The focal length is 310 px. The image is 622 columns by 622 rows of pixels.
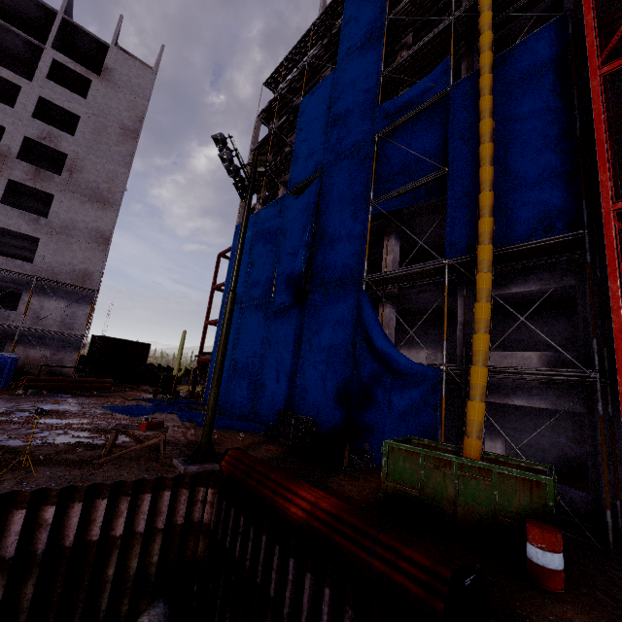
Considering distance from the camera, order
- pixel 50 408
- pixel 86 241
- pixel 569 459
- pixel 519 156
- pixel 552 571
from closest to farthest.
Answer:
pixel 552 571 → pixel 519 156 → pixel 569 459 → pixel 50 408 → pixel 86 241

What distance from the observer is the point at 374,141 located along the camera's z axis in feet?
55.5

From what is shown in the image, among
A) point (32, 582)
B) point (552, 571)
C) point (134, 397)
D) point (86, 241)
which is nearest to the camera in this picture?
point (552, 571)

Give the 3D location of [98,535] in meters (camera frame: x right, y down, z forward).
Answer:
(-5.06, 5.36, 7.41)

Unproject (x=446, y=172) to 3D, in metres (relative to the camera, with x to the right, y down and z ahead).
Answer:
(5.52, -5.64, 12.66)

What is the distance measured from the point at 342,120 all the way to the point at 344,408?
55.4 feet

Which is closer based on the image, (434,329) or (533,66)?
(533,66)

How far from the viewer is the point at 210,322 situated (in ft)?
108

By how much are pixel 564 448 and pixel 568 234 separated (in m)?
8.83

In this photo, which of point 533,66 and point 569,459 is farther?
point 569,459

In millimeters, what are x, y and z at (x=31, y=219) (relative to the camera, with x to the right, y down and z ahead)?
(-22756, -7480, 25328)

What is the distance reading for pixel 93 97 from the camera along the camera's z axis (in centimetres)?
2895

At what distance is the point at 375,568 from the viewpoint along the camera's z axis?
4.87m

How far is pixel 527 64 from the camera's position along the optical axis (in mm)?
11039

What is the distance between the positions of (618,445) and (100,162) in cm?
3866

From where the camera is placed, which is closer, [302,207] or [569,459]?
[569,459]

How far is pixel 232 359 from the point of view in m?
23.0

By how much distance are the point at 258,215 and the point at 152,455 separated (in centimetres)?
1973

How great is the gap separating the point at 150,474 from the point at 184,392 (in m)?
29.2

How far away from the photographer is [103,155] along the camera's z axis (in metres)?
29.0

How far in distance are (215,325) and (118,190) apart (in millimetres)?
15943

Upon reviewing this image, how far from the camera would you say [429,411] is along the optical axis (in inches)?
425

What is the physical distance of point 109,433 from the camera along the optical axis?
12.2 meters
